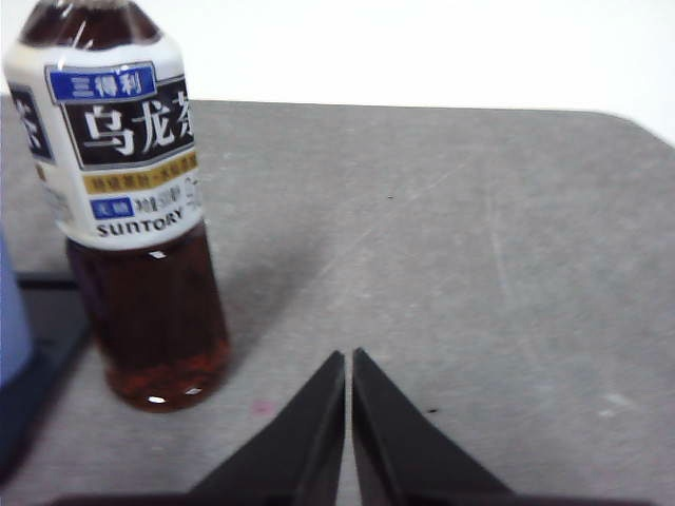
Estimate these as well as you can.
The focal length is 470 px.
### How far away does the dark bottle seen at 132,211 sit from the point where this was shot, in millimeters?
183 mm

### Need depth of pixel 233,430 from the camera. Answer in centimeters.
23.8 cm

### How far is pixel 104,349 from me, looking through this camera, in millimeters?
224 mm

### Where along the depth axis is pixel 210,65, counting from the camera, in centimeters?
64.3 cm

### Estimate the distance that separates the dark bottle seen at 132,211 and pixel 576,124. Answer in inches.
25.1 in

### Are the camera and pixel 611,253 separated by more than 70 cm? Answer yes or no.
no

